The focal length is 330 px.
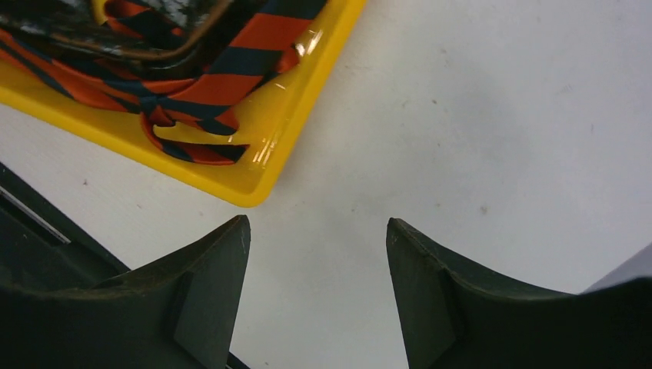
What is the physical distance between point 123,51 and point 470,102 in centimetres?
29.3

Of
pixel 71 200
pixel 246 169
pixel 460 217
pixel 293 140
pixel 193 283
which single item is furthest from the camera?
pixel 460 217

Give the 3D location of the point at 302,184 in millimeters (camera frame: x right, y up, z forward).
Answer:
(-21, -1, 328)

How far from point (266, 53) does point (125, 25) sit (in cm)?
10.8

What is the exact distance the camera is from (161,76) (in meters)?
0.22

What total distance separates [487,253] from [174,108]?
1.135 feet

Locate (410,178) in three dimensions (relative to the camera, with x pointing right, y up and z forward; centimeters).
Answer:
(8.9, 0.5, 33.9)

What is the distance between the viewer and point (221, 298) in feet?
0.36

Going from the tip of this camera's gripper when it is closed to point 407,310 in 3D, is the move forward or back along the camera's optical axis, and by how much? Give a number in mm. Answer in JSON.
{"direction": "back", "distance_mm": 36}

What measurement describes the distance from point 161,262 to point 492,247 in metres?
0.37

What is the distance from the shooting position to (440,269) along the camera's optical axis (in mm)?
87

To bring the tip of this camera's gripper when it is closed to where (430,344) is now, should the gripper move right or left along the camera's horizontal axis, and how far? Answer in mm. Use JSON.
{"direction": "right", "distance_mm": 32}

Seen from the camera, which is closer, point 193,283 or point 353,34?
point 193,283

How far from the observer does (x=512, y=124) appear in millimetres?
335

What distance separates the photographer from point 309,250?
34.8 centimetres

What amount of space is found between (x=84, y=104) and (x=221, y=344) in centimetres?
22.8

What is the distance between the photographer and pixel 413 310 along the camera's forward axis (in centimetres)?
10.8

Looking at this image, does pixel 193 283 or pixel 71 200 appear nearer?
pixel 193 283

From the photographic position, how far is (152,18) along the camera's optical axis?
250 millimetres

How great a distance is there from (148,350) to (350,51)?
286 mm

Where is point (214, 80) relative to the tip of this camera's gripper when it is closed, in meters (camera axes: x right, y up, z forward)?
(-0.071, 0.089, 0.076)

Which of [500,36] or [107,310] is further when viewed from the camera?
[500,36]

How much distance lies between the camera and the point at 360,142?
32.3 centimetres

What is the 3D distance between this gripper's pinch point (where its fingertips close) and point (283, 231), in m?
0.20

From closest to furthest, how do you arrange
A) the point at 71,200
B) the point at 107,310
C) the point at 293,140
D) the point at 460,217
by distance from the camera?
the point at 107,310 → the point at 293,140 → the point at 71,200 → the point at 460,217

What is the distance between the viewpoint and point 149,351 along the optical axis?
0.212ft

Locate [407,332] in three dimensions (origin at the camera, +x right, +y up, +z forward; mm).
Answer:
(29, -51, 114)
